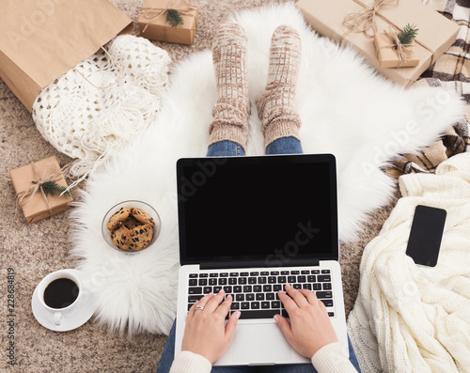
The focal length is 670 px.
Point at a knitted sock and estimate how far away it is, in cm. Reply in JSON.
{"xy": [230, 86], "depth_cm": 159.4}
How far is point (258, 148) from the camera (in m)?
1.592
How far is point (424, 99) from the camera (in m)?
1.619
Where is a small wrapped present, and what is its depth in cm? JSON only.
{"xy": [36, 189], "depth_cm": 151.4}
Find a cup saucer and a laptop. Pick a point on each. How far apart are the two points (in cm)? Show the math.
Cup saucer: pixel (70, 318), depth ≈ 143.9 cm
Laptop: pixel (259, 244), depth ≈ 133.6 cm
Difference across the image ≈ 43.9 cm
Depth difference = 143.9 - 133.6 = 10.3 cm
Distance = √(difference across the image² + depth difference²) = √(43.9² + 10.3²) = 45.1 cm
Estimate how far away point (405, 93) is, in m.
1.634
